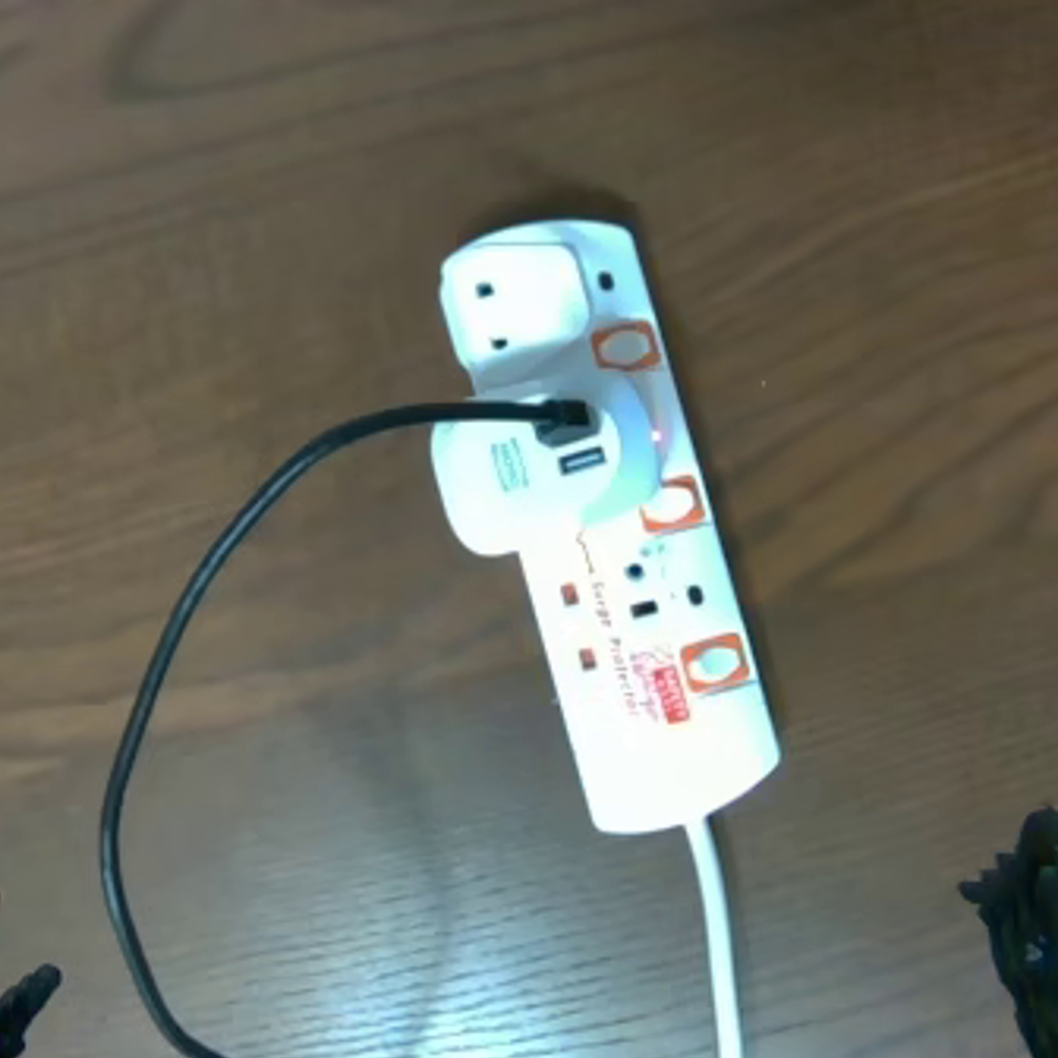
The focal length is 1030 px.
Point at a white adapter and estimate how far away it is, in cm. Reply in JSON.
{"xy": [580, 502], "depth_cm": 30.9}
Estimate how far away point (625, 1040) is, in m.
0.363
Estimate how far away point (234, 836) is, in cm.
39.0
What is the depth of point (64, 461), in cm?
40.5
